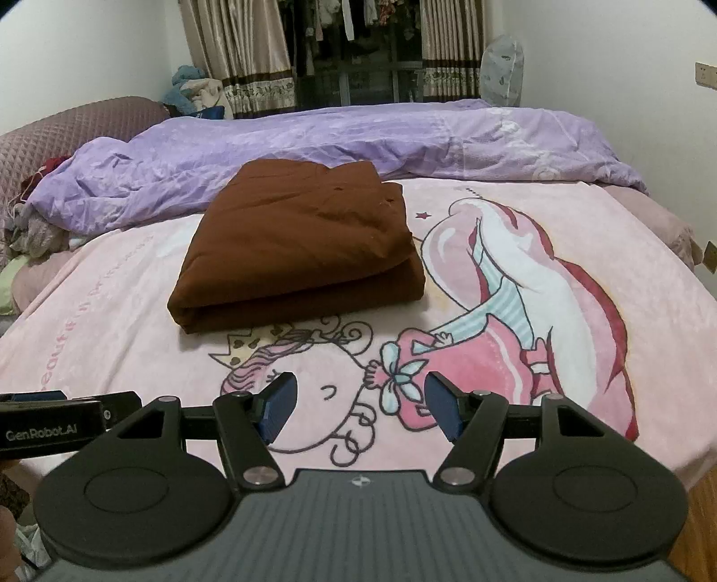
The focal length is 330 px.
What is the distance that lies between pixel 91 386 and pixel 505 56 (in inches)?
109.67

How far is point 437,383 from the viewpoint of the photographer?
0.386 ft

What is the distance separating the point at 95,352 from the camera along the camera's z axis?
34.5cm

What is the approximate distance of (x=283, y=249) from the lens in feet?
1.06

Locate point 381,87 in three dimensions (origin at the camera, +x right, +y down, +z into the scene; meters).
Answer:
(0.229, -2.355, 3.113)

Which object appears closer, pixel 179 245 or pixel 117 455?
pixel 117 455

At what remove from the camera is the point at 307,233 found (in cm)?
33.2

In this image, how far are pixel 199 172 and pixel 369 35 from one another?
9.404 feet

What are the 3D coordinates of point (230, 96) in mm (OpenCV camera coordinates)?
(-997, -1581, 2062)

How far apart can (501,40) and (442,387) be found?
9.174 feet

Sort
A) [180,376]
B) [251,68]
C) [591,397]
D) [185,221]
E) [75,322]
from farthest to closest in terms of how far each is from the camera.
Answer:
[251,68] → [185,221] → [75,322] → [180,376] → [591,397]

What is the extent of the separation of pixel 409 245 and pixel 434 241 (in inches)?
6.75

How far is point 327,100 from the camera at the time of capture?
3.17 m

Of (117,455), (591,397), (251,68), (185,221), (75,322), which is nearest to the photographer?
(117,455)

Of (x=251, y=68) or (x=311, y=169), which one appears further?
(x=251, y=68)

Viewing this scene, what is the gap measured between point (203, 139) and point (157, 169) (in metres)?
0.69

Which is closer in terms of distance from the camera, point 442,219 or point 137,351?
point 137,351

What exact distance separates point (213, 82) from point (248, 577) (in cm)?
289.0

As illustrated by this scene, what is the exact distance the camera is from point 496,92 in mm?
1982

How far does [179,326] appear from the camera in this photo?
37.8 centimetres

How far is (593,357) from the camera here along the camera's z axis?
0.28 metres

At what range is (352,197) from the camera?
0.36m

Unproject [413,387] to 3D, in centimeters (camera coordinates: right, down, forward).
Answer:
(4.7, 7.5, 28.6)
